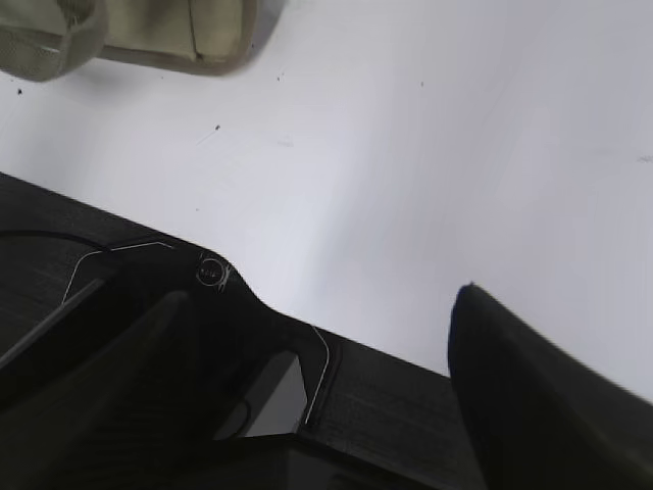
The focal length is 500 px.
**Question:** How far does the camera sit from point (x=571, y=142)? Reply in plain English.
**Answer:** Point (x=571, y=142) appears at a camera distance of 34.2 centimeters.

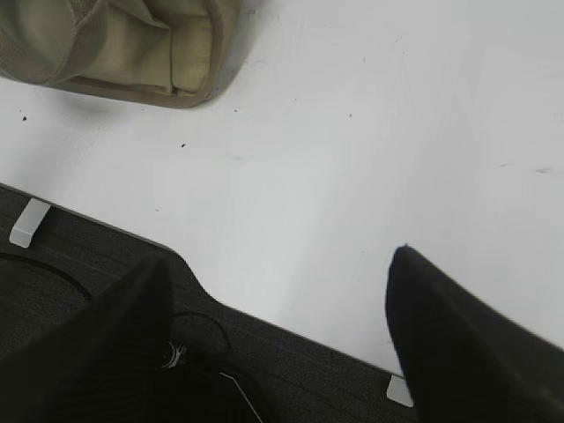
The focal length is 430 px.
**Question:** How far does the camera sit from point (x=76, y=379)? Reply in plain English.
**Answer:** Point (x=76, y=379) appears at a camera distance of 6.8 centimeters.

